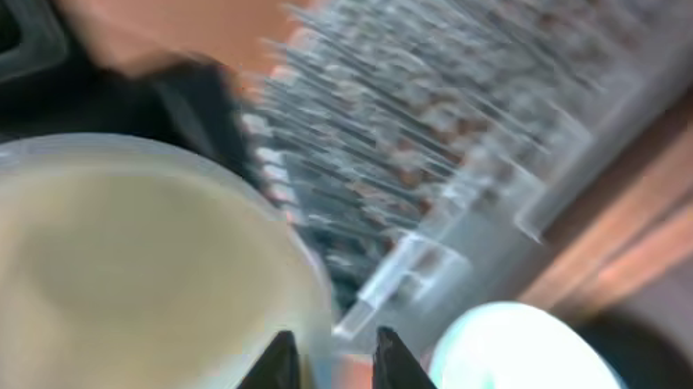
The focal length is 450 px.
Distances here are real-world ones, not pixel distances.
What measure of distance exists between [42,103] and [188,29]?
72.4cm

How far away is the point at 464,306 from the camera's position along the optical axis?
0.347m

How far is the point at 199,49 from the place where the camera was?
31.78 inches

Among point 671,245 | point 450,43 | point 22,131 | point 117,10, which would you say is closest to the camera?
point 22,131

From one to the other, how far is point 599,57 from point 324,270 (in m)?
0.302

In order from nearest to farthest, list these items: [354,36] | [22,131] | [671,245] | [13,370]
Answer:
[13,370], [22,131], [671,245], [354,36]

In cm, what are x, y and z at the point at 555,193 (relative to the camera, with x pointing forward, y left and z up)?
(30.3, -13.8, 0.0)

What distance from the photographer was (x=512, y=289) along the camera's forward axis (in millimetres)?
331

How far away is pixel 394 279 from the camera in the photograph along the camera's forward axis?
0.309m

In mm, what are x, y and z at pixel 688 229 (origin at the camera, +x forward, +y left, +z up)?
(263, -194, -20)

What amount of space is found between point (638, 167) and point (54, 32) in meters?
0.314

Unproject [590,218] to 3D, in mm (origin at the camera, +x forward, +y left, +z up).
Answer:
(303, -160, -16)

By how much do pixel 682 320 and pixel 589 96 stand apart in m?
0.135

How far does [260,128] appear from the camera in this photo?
60.6 centimetres

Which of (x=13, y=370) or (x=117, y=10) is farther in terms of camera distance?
(x=117, y=10)

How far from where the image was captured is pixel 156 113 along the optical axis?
0.140 meters

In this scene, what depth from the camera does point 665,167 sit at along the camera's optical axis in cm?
28.0

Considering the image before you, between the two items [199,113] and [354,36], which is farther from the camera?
[354,36]

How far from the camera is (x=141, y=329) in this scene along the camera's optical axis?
12.1 centimetres

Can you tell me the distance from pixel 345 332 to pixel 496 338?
101 mm

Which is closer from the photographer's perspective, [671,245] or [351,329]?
[671,245]

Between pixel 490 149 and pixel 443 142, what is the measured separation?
0.526 feet

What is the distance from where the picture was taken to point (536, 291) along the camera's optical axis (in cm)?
32.0
